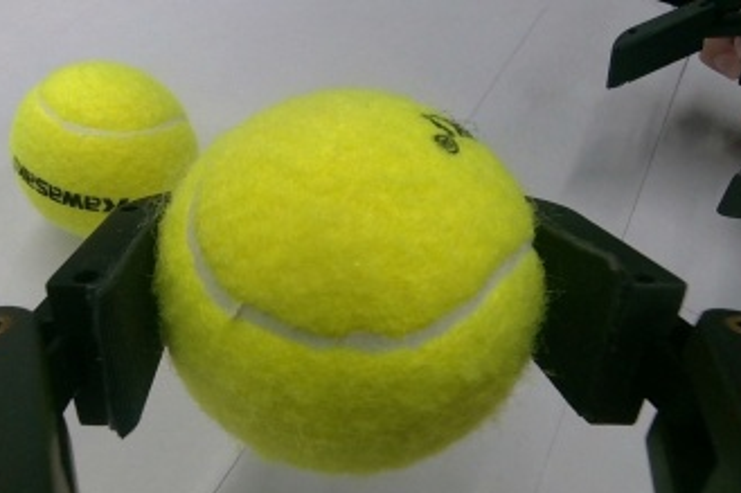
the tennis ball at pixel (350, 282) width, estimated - 6.9 centimeters.
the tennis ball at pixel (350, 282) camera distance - 7.4 centimeters.
